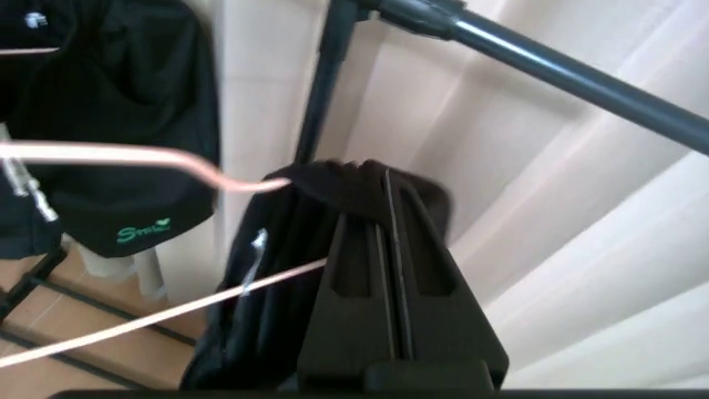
Query: Tell me the distance from the camera to the spot at pixel 163,121. (Unit: metres)
Result: 0.524 m.
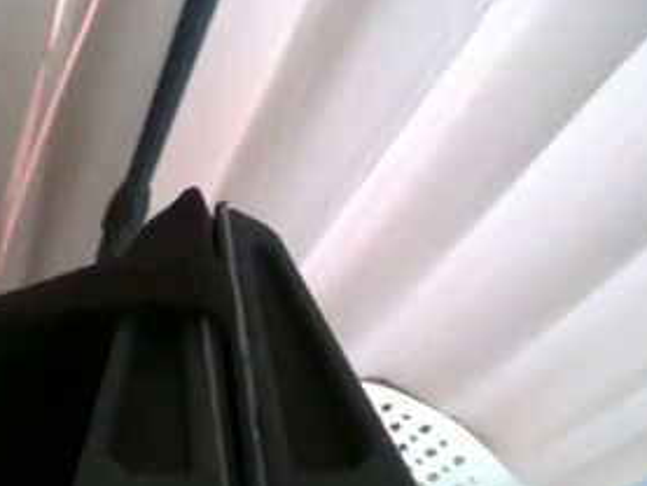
Query: Tell me the distance from the camera to the spot at pixel 575,157. (Unit: metres)
Result: 0.870 m.
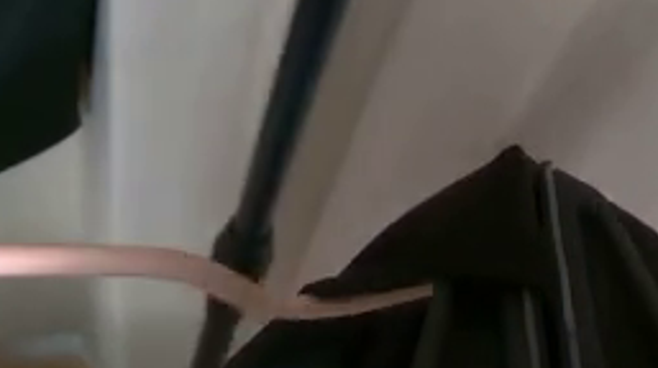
Query: Tell me the distance from the camera to the spot at pixel 643,129. (Unit: metres)
Result: 0.577 m.
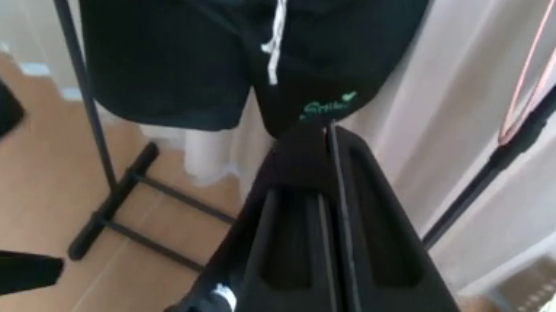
Query: Tell me the distance from the camera to the spot at pixel 145,96. (Unit: metres)
Result: 0.685 m.
